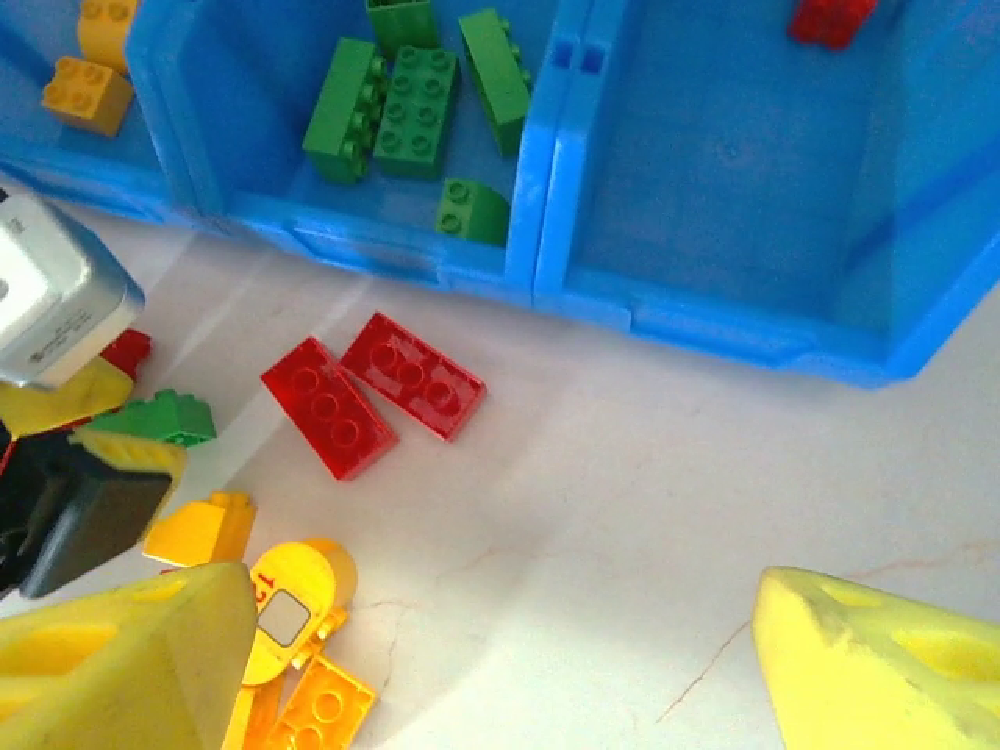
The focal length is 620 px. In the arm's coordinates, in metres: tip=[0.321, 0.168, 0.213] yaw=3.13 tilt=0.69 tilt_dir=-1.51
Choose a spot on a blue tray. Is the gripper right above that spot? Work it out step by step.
Blue tray: at (539, 236)
Where the gripper would land: (529, 539)
Offset right in the image ≈ 0.006 m
Offset up in the image ≈ 0.115 m
Image right, in the arm's axes = (cos(yaw), sin(yaw)) = (cos(3.13), sin(3.13)) = (-1.000, 0.012)
Image up, in the arm's axes = (-sin(yaw), cos(yaw)) = (-0.012, -1.000)
Move = offset right · image right + offset up · image up = 0.006 · (-1.000, 0.012) + 0.115 · (-0.012, -1.000) = (-0.007, -0.115) m
Goal = tip + move = (0.321, 0.168) + (-0.007, -0.115) = (0.314, 0.053) m
Length of the move = √((-0.007)² + (-0.115)²) = 0.115 m
Lined up (within 0.02 m)? 0.115 ≥ 0.02, so no
